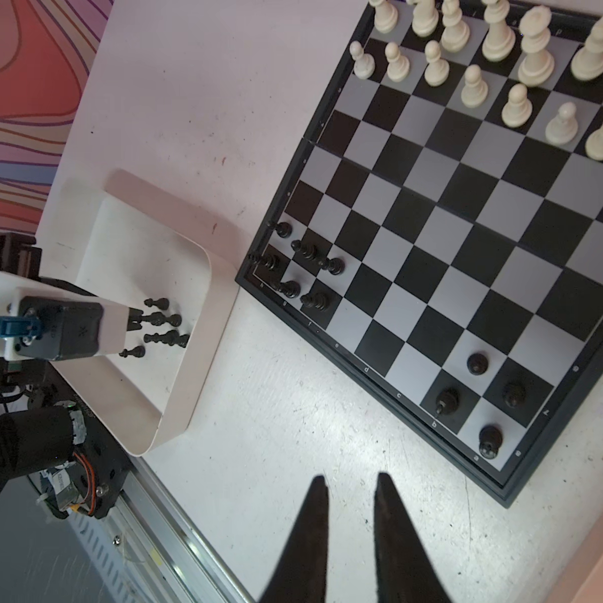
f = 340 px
the black pawn near (x=490, y=436) left or right of hand	Right
the board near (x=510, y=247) left or right of hand	Right
up-down alignment to the board, tool frame	2.3 centimetres up
forward TCP travel left to the board	13.0 centimetres
